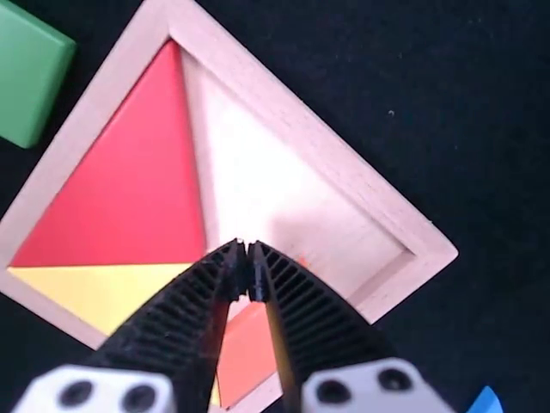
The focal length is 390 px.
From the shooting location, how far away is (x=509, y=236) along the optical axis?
0.445 feet

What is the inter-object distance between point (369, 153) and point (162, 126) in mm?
64

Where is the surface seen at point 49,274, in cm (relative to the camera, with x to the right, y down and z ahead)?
(-7.9, 2.6, 14.0)

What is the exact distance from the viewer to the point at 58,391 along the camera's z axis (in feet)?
0.233

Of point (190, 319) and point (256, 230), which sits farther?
point (256, 230)

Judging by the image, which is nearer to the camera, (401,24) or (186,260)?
(401,24)

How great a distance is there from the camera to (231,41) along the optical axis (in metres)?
0.109

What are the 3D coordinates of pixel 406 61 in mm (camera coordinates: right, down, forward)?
(40, -40, 114)

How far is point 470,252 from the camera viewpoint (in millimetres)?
138

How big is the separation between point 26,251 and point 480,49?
158 mm

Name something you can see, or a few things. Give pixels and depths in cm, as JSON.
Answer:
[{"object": "red triangle", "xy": [129, 198], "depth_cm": 12.3}, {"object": "yellow triangle", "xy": [103, 288], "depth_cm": 14.2}]

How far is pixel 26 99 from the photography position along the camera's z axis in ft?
0.367

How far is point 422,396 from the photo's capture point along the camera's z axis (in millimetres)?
72

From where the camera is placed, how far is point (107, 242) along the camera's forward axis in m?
0.130

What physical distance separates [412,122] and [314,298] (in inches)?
2.46

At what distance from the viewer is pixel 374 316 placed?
0.468 ft
